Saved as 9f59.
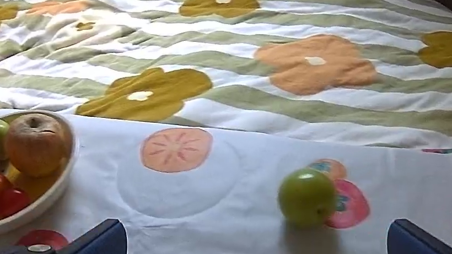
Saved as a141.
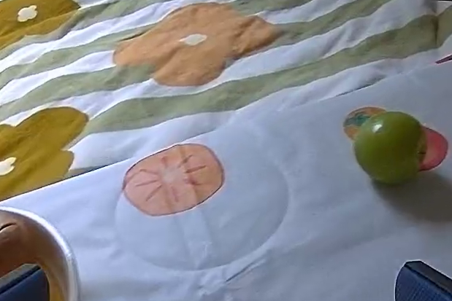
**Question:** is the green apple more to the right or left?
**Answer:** Right

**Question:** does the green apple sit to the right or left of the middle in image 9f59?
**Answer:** Right

